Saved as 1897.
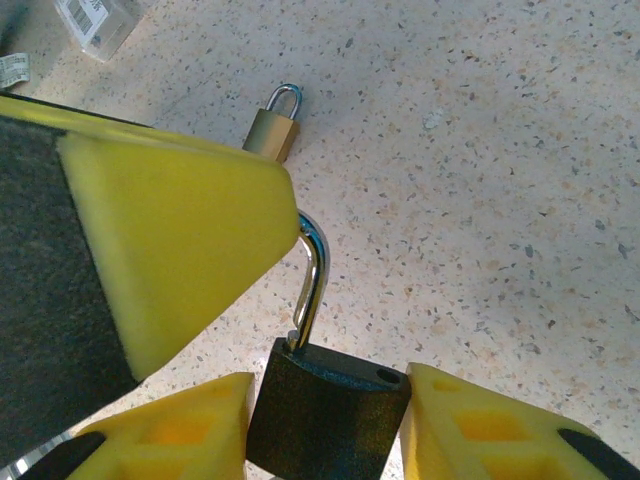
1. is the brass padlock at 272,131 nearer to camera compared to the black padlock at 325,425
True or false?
false
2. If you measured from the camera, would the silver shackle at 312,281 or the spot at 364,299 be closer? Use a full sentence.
Of the spot at 364,299 and the silver shackle at 312,281, the one nearer the lens is the silver shackle at 312,281.
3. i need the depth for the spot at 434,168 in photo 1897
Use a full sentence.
The camera's distance to the spot at 434,168 in photo 1897 comes out to 17.8 cm.
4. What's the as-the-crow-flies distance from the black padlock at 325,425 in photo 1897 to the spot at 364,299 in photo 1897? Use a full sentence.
The distance of the black padlock at 325,425 in photo 1897 from the spot at 364,299 in photo 1897 is about 10.3 cm.
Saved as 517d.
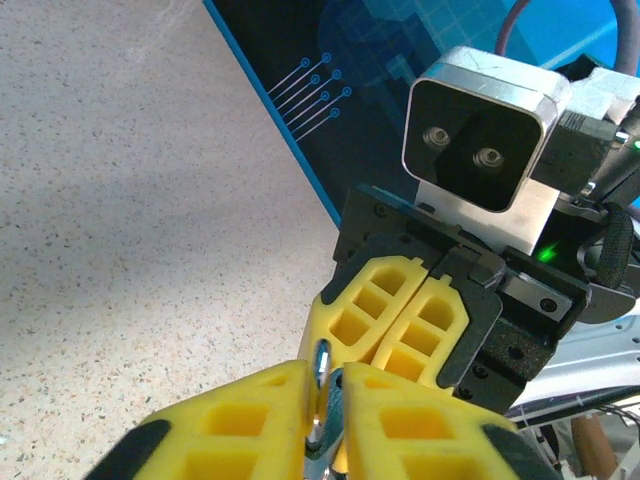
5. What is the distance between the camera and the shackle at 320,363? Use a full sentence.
The distance from the camera to the shackle at 320,363 is 9.0 cm.
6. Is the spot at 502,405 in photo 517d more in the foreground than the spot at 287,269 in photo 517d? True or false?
true
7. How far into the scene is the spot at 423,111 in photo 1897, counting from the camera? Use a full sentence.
The camera is separated from the spot at 423,111 in photo 1897 by 18.3 cm.
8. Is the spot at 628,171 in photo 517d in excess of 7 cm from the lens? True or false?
true
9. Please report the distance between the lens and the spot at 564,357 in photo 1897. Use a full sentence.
In camera coordinates, the spot at 564,357 in photo 1897 has a depth of 14.9 cm.
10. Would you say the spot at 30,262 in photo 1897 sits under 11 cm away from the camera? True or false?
true
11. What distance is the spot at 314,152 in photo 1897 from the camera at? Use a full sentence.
The camera's distance to the spot at 314,152 in photo 1897 comes out to 20.4 cm.
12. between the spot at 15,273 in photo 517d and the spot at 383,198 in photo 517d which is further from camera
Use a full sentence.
Between the spot at 15,273 in photo 517d and the spot at 383,198 in photo 517d, the object deeper in the scene is the spot at 15,273 in photo 517d.
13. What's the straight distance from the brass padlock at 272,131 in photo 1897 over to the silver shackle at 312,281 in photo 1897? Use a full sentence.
distance from the brass padlock at 272,131 in photo 1897 to the silver shackle at 312,281 in photo 1897 is roughly 13.7 cm
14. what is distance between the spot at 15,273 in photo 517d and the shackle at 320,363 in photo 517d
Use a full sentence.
The distance of the spot at 15,273 in photo 517d from the shackle at 320,363 in photo 517d is about 24.9 cm.
